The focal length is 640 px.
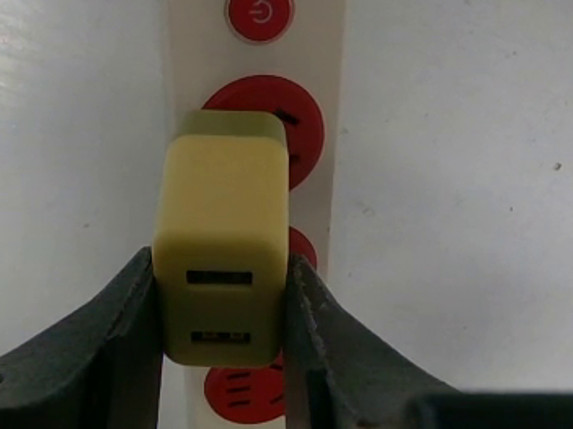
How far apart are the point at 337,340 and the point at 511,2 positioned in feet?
0.506

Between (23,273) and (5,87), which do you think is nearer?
(5,87)

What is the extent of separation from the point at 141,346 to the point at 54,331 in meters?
0.013

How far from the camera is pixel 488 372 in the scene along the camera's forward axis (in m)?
0.291

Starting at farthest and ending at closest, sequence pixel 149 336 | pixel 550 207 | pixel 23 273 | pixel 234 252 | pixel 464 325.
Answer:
pixel 464 325, pixel 550 207, pixel 23 273, pixel 234 252, pixel 149 336

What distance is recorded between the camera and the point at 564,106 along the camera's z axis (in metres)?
0.230

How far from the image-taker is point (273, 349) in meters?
0.141

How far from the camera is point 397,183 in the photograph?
0.752 feet

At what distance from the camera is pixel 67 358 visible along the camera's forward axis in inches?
3.33

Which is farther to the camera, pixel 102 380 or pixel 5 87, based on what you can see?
pixel 5 87

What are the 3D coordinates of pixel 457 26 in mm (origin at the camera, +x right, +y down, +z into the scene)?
(55, -60, 204)

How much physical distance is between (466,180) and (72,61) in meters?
0.142

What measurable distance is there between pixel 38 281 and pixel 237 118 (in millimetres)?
104

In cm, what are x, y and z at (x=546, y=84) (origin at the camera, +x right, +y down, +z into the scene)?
(8.9, -4.5, 22.3)

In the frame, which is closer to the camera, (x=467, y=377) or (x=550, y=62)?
(x=550, y=62)

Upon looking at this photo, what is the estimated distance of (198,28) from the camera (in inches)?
6.16

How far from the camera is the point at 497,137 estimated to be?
0.230m

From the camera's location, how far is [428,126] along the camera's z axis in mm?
221

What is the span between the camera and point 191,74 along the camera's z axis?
16.2cm

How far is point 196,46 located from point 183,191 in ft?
0.142

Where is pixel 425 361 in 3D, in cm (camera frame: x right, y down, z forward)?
(5.9, 6.2, 27.8)

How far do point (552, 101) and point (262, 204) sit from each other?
14.0cm

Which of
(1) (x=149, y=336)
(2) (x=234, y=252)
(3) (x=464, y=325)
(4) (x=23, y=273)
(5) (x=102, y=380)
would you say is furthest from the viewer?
(3) (x=464, y=325)
